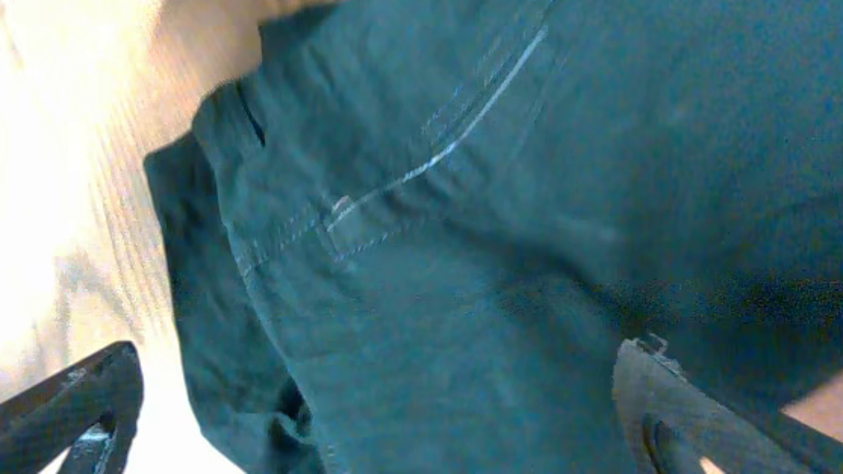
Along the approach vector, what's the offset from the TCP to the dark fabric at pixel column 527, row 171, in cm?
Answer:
approx. 12 cm
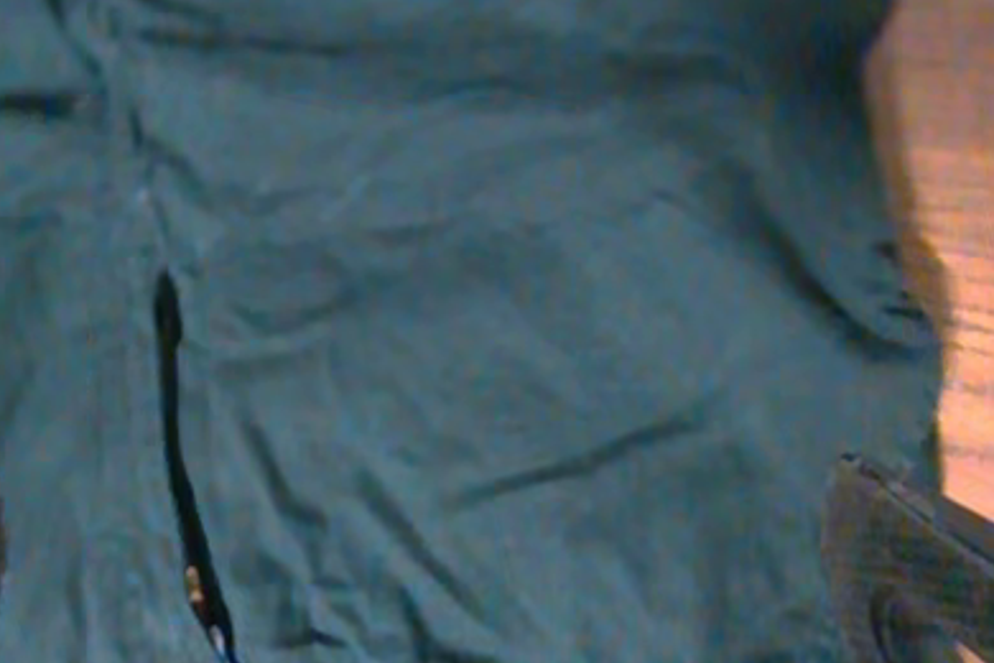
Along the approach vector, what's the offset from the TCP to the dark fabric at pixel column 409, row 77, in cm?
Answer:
approx. 22 cm
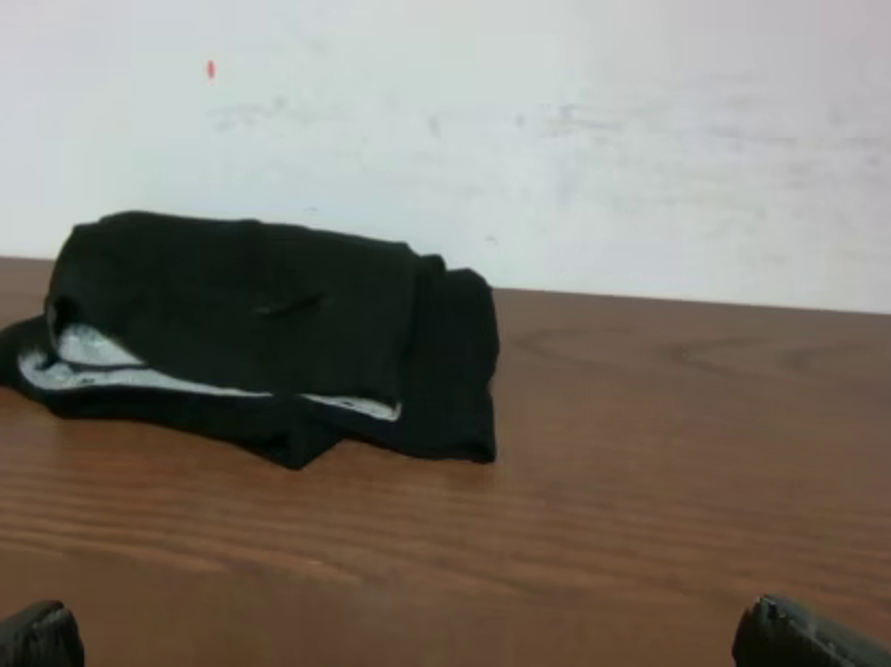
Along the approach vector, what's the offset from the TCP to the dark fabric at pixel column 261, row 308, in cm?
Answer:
approx. 38 cm
